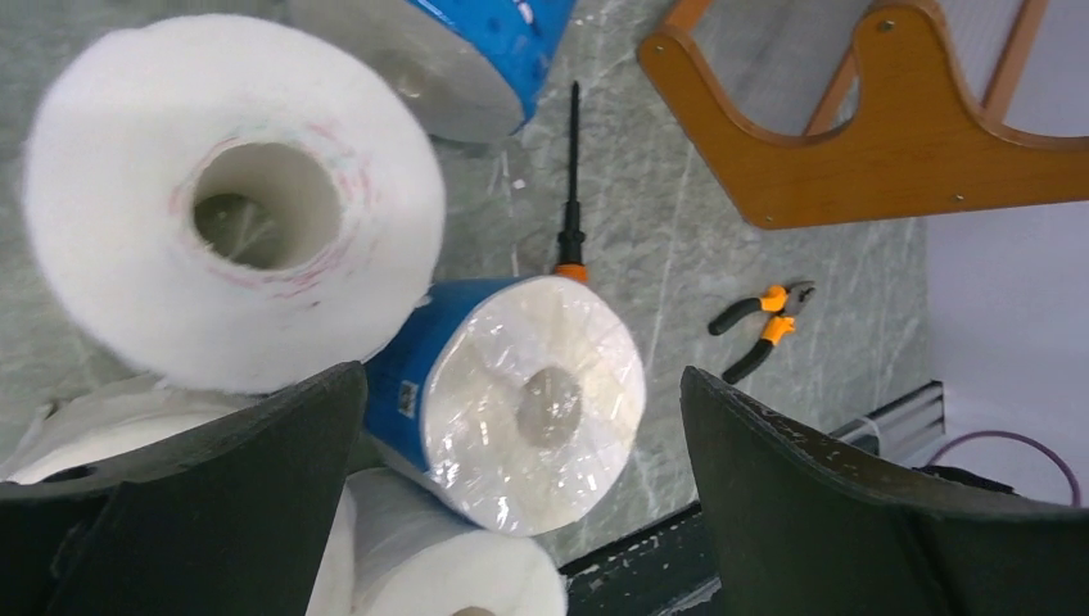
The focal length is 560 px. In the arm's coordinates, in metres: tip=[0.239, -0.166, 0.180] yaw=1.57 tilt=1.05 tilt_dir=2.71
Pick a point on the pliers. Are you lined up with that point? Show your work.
Pliers: at (784, 300)
Spot straight below the gripper: (340, 348)
Error right in the picture ≈ 0.371 m
Error up in the picture ≈ 0.036 m
Picture right, in the arm's axes = (cos(yaw), sin(yaw)) = (cos(1.57), sin(1.57)) = (0.001, 1.000)
Picture up, in the arm's axes = (-sin(yaw), cos(yaw)) = (-1.000, 0.001)
Move = error right × picture right + error up × picture up = 0.371 × (0.001, 1.000) + 0.036 × (-1.000, 0.001) = (-0.036, 0.371) m
New position = tip + move = (0.239, -0.166) + (-0.036, 0.371) = (0.203, 0.205) m
Distance to move = √((-0.036)² + 0.371²) = 0.373 m
Lined up (within 0.02 m)? 0.373 ≥ 0.02, so no
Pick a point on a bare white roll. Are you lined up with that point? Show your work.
Bare white roll: at (209, 105)
Spot straight below the gripper: (340, 348)
Error right in the picture ≈ -0.070 m
Error up in the picture ≈ 0.073 m
Picture right, in the arm's axes = (cos(yaw), sin(yaw)) = (cos(1.57), sin(1.57)) = (0.001, 1.000)
Picture up, in the arm's axes = (-sin(yaw), cos(yaw)) = (-1.000, 0.001)
Move = error right × picture right + error up × picture up = -0.070 × (0.001, 1.000) + 0.073 × (-1.000, 0.001) = (-0.073, -0.070) m
New position = tip + move = (0.239, -0.166) + (-0.073, -0.070) = (0.166, -0.236) m
Distance to move = √((-0.073)² + (-0.070)²) = 0.101 m
Lined up (within 0.02 m)? 0.101 ≥ 0.02, so no
